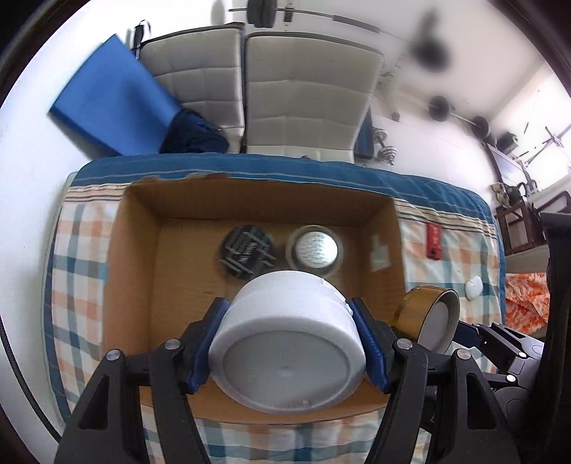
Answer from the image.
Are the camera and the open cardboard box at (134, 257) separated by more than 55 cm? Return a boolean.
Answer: false
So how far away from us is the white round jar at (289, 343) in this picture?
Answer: 7.3 cm
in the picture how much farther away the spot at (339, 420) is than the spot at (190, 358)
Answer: 18.8 cm
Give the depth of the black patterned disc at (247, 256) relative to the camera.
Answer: 28.3 cm
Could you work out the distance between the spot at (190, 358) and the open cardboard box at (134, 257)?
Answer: 23.6 cm
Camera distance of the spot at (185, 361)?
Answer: 6.5 cm
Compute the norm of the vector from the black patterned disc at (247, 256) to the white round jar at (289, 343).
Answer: 21.6 cm
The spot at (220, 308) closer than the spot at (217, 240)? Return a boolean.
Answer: true
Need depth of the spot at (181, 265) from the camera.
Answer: 29.3 cm
